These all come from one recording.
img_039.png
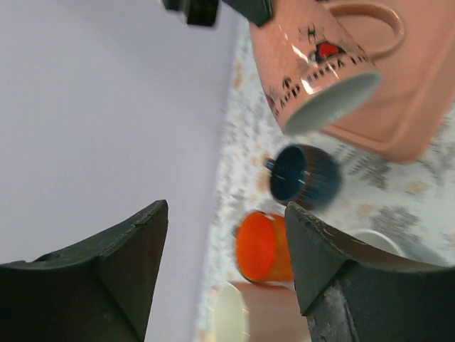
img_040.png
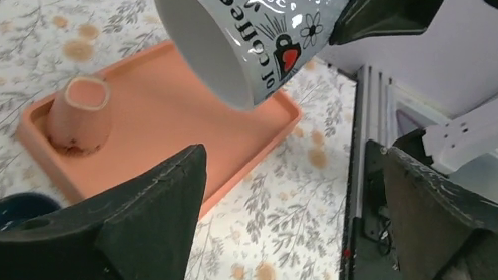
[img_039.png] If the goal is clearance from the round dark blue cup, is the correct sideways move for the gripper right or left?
left
